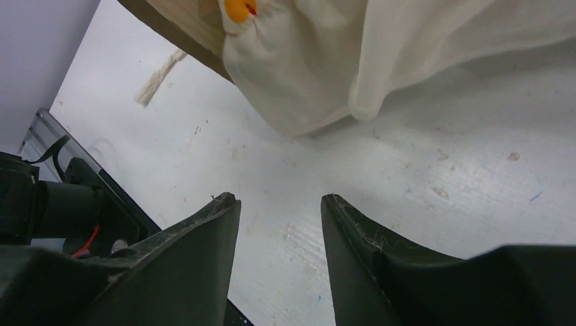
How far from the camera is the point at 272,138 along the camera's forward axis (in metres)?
0.261

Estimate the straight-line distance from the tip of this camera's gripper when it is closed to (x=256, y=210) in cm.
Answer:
10.8

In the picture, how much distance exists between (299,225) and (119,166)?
10.42 inches

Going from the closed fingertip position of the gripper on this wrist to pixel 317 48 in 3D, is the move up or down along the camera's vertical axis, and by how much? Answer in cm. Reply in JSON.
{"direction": "up", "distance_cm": 7.2}

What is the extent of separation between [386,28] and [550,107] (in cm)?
13.8

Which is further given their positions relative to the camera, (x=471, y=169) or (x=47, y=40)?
(x=47, y=40)

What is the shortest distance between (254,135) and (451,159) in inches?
6.31

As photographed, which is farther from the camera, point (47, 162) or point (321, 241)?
point (47, 162)

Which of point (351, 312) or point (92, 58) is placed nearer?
point (351, 312)

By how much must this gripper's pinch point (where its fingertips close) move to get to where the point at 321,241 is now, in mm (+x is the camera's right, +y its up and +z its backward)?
(30, -40, -69)

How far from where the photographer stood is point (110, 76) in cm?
42.9

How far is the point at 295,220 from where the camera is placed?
233 millimetres

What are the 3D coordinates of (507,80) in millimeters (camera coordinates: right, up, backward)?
(138, 51, -181)

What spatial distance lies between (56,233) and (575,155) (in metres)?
0.443

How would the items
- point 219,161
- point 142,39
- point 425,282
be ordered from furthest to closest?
point 142,39 > point 219,161 > point 425,282

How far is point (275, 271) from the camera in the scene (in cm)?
23.2

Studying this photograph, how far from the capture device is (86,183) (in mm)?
381

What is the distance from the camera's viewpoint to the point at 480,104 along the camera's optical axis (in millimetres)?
186

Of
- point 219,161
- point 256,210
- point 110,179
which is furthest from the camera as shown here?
point 110,179

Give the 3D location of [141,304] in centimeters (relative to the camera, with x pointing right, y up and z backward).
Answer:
(-2.7, -2.6, -5.4)

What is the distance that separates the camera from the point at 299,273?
0.729 ft

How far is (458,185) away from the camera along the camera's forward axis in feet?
0.599

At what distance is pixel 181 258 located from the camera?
0.071 metres

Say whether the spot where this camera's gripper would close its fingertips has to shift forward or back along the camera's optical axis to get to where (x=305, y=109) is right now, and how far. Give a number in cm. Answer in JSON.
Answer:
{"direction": "forward", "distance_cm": 2.9}

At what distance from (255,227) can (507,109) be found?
19.7 centimetres

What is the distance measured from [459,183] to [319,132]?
10.5 cm

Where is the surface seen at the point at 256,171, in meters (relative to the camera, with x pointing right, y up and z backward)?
(-0.026, -0.008, -0.262)
